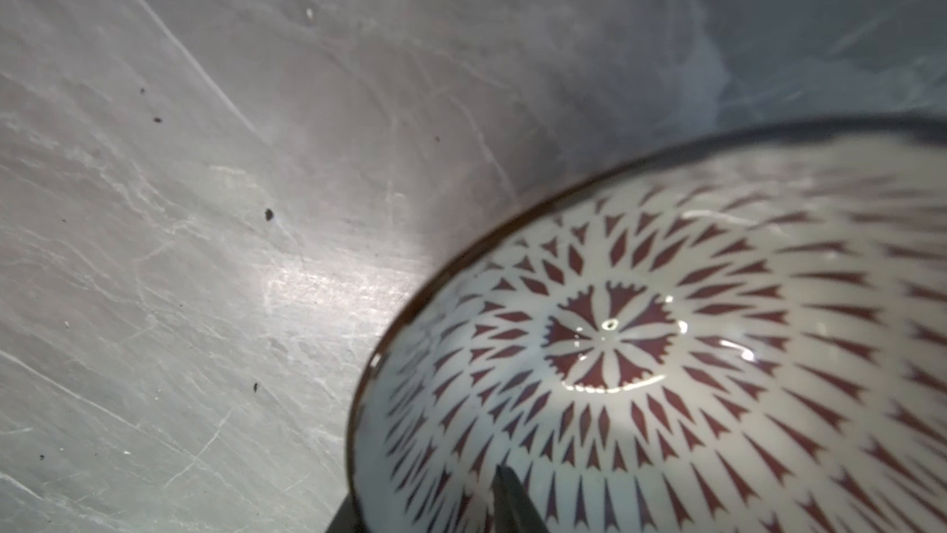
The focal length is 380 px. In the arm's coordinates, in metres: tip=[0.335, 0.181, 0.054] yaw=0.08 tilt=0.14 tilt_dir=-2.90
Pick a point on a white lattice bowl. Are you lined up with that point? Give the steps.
White lattice bowl: at (697, 382)
Going straight down, the gripper lands at: (432, 487)
Gap right in the image ~ 0.068 m
Gap up in the image ~ 0.018 m
Image right, in the arm's axes = (cos(yaw), sin(yaw)) = (cos(0.08), sin(0.08)) = (0.997, 0.080)
Image up, in the arm's axes = (-sin(yaw), cos(yaw)) = (-0.080, 0.997)
Move = gap right * image right + gap up * image up = 0.068 * (0.997, 0.080) + 0.018 * (-0.080, 0.997) = (0.066, 0.023) m
New position = tip + move = (0.335, 0.181) + (0.066, 0.023) = (0.401, 0.204) m
Length of the move = sqrt(0.066**2 + 0.023**2) = 0.070 m
Lined up (within 0.02 m)? 0.070 >= 0.02, so no
